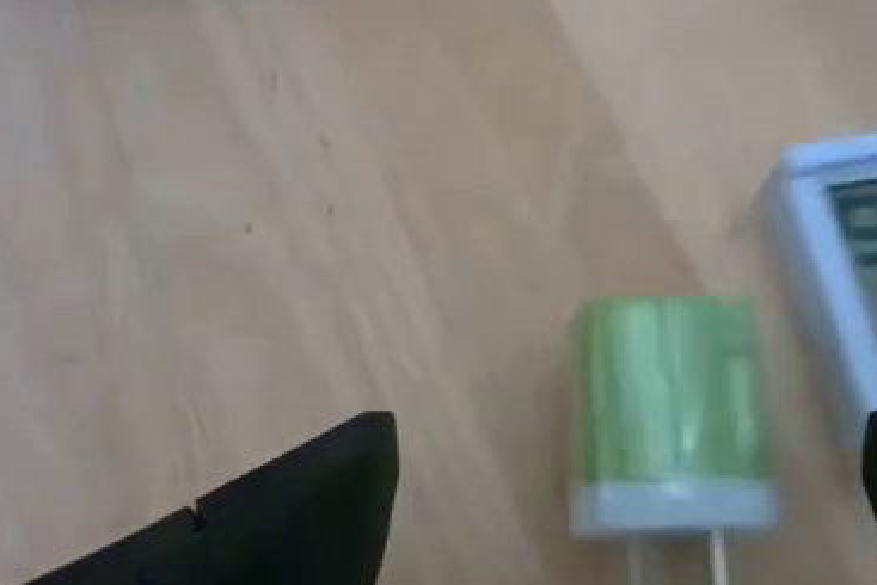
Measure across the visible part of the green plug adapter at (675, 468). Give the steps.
True span: about 2.8 cm
Edge pixels: (576, 464), (770, 473)
Span in the image = sqrt((770 - 576)^2 + (473 - 464)^2) = 194 px
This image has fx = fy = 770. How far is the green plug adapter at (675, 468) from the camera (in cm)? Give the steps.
Distance from the camera = focal length * true span / span in the image = 770 * 2.8 / 194 = 11.1 cm
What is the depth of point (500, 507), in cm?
13.3
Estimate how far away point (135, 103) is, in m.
0.157
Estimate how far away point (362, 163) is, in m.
0.154
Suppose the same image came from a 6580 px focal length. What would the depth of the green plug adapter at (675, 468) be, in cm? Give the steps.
Distance from the camera = focal length * true span / span in the image = 6580 * 2.8 / 194 = 95.0 cm
